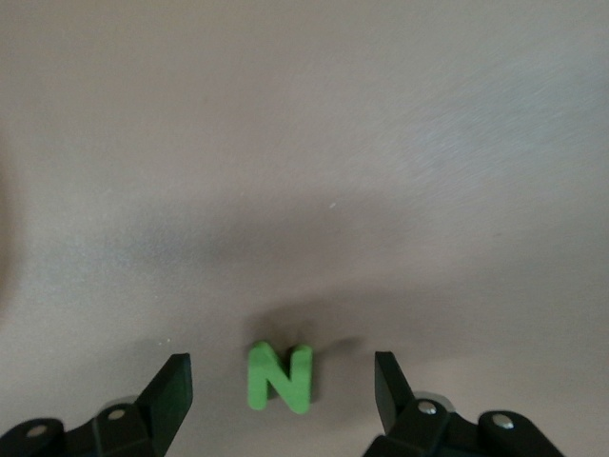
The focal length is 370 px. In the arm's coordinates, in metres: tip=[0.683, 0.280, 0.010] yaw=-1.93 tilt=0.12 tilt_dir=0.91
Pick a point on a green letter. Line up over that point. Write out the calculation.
Green letter: at (267, 371)
Where the gripper would land: (287, 351)
Offset right in the picture ~ -0.008 m
Offset up in the picture ~ -0.007 m
Picture right, in the arm's axes = (cos(yaw), sin(yaw)) = (cos(-1.93), sin(-1.93)) = (-0.352, -0.936)
Picture up, in the arm's axes = (-sin(yaw), cos(yaw)) = (0.936, -0.352)
Move = offset right * picture right + offset up * picture up = -0.008 * (-0.352, -0.936) + (-0.007) * (0.936, -0.352) = (-0.004, 0.010) m
Target = tip + move = (0.683, 0.280) + (-0.004, 0.010) = (0.679, 0.290) m
Length of the move = sqrt((-0.004)**2 + 0.010**2) = 0.011 m
Lined up before the move (within 0.02 m)? 0.011 < 0.02, so yes
